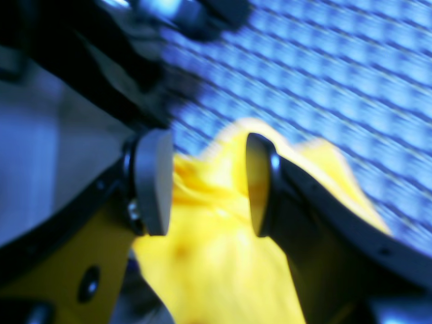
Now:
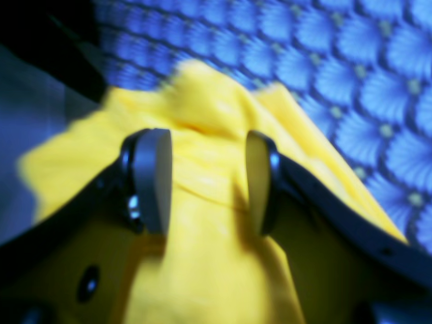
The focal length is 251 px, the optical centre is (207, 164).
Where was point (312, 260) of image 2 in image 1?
on the gripper
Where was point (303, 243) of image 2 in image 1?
on the gripper
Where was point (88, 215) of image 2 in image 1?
on the gripper
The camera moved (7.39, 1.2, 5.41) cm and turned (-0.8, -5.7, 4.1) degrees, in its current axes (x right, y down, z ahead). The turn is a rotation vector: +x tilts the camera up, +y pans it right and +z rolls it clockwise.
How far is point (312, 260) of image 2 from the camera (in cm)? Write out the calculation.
Match in image 1: it moves with the camera, so can't triangulate
Depth by eye ≈ 7.4 cm
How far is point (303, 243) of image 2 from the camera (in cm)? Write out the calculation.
Match in image 1: it moves with the camera, so can't triangulate
Depth by eye ≈ 7.7 cm
